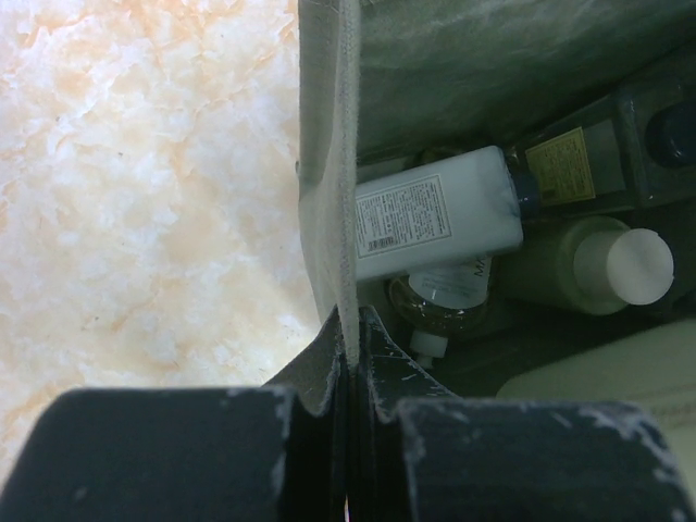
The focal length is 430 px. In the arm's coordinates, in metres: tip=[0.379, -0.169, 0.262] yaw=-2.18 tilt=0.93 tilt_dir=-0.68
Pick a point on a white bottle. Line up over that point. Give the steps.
White bottle: pixel (446, 212)
Going straight down, the gripper lands at: (336, 297)
Error right in the image ≈ 0.074 m
Error up in the image ≈ 0.061 m
Image right, in the arm's axes = (cos(yaw), sin(yaw)) = (cos(-2.18), sin(-2.18)) = (-0.572, -0.820)
Image up, in the arm's axes = (-sin(yaw), cos(yaw)) = (0.820, -0.572)
Move = error right × image right + error up × image up = 0.074 × (-0.572, -0.820) + 0.061 × (0.820, -0.572) = (0.008, -0.096) m
New position = tip + move = (0.379, -0.169) + (0.008, -0.096) = (0.387, -0.265) m
Distance to move = √(0.008² + (-0.096)²) = 0.096 m
Lined up to begin with (within 0.02 m)? 0.096 ≥ 0.02, so no
